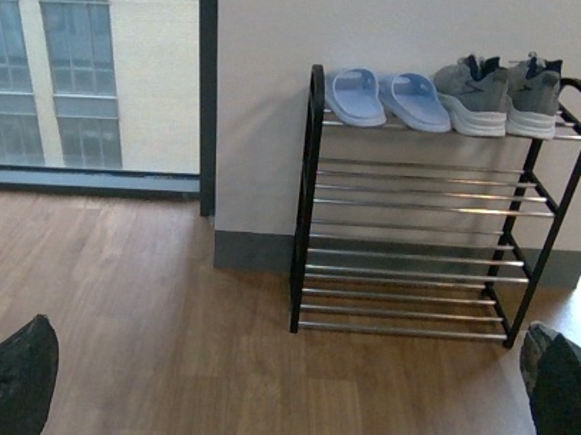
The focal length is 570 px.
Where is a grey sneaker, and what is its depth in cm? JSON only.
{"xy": [470, 86], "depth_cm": 99.9}
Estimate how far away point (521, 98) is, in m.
0.963
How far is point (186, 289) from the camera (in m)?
1.311
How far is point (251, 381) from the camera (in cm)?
107.7
